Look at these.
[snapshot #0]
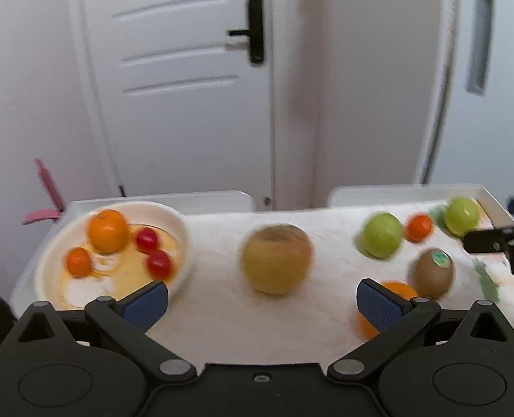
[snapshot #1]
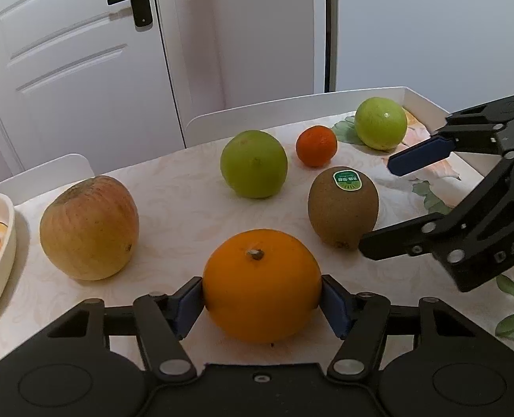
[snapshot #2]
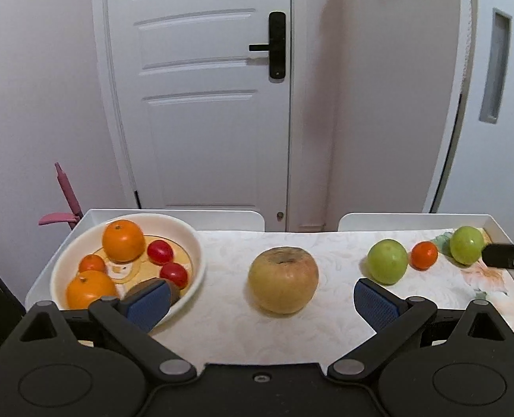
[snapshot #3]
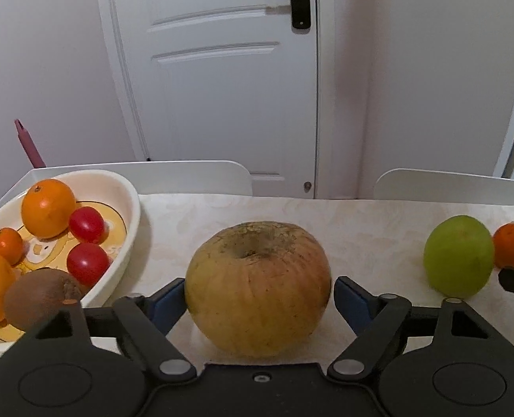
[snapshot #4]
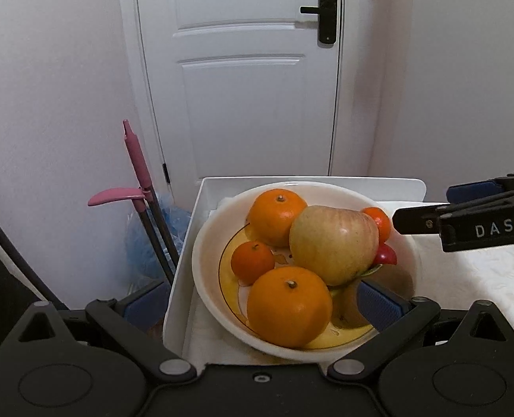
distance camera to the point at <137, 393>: 1.9 inches
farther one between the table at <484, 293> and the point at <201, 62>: the point at <201, 62>
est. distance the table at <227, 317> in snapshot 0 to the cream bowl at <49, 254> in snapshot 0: 9.5 inches
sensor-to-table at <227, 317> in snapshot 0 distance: 10.9 inches
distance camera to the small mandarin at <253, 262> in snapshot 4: 9.4 inches
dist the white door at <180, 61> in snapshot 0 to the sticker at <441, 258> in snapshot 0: 44.7 inches
